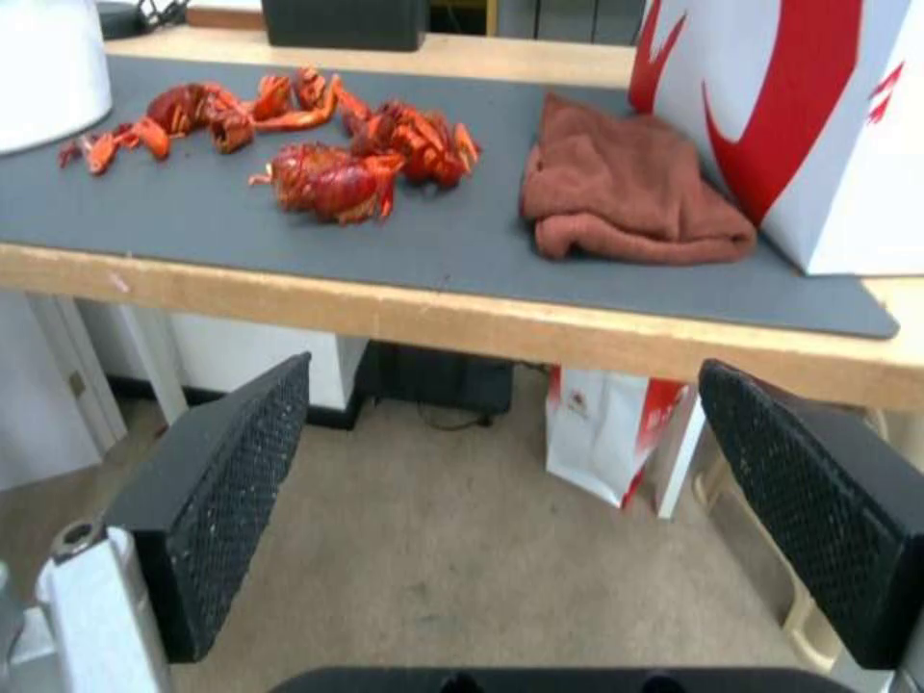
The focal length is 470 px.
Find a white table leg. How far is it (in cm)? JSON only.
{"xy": [145, 330], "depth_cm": 115.4}
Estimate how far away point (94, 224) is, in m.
0.299
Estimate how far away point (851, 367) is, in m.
0.237
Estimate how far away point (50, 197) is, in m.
0.326
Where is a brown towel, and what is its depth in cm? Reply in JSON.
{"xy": [614, 189], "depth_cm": 29.8}
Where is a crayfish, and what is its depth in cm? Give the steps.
Pixel: (335, 184)
Opposite edges: (266, 174), (393, 192)
Size in the image = √((393 − 266)² + (192 − 174)²) = 128 px
True size ≈ 8.4 cm
Distance from the camera = focal length × true size ÷ size in the image = 470 × 8.4 ÷ 128 = 30.8 cm
